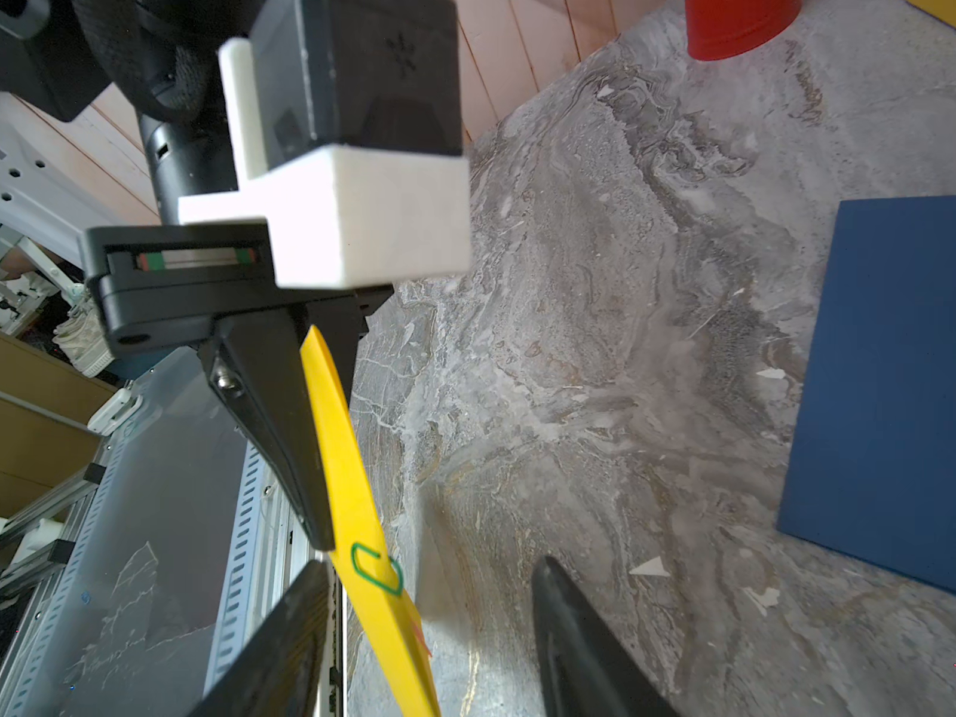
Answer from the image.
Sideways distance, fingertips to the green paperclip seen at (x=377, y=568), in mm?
17 left
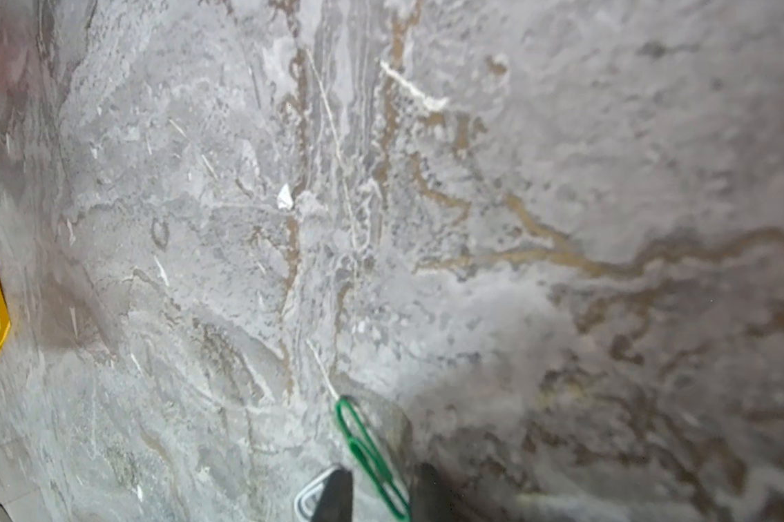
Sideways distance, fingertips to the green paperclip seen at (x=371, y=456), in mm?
4 left
